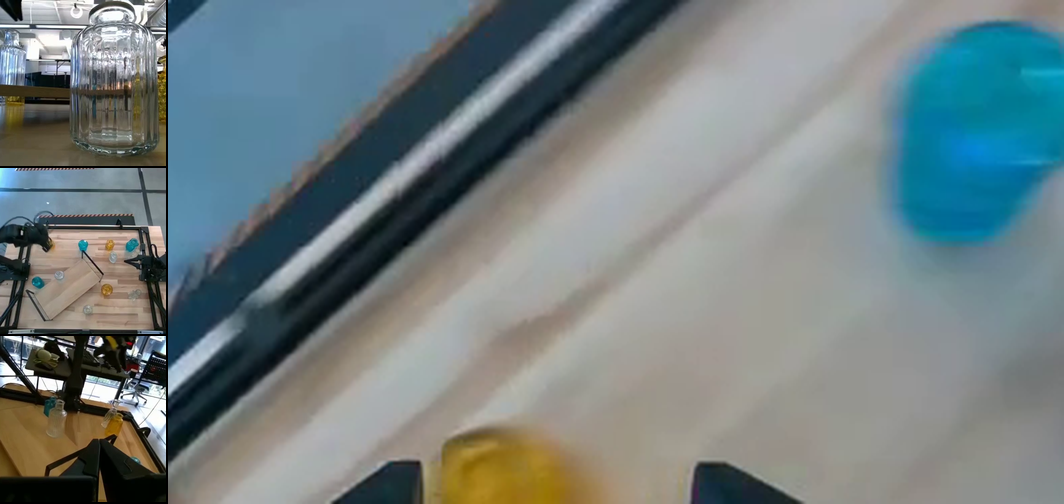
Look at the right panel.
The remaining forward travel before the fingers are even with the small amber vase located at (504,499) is 18.9 centimeters.
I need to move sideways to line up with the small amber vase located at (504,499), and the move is 0.6 centimeters to the left.
